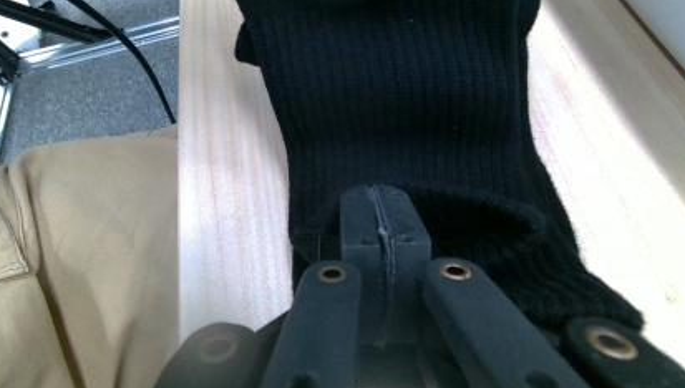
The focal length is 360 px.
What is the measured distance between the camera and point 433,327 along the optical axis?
2.63 inches

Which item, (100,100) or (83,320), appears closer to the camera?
(83,320)

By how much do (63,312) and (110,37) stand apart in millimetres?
1179

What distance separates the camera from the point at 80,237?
0.771 feet

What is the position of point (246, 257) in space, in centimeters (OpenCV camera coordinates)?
(-3.4, 2.2, 12.5)

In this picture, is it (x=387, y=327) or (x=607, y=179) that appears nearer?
(x=387, y=327)

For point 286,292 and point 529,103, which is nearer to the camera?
point 286,292

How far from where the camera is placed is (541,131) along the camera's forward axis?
135 millimetres

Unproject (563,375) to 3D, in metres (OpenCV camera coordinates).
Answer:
(0.028, 0.023, 0.046)

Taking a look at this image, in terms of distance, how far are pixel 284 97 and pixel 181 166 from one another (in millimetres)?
66

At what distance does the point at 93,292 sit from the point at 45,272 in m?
0.033

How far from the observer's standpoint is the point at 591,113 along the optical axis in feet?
0.446

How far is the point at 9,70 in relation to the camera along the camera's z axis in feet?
3.516

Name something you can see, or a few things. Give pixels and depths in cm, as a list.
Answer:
- khaki trouser leg (78, 261): 22.9 cm

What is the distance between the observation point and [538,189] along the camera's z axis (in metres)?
0.103

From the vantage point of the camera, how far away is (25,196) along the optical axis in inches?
9.45

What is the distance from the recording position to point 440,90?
0.320 ft
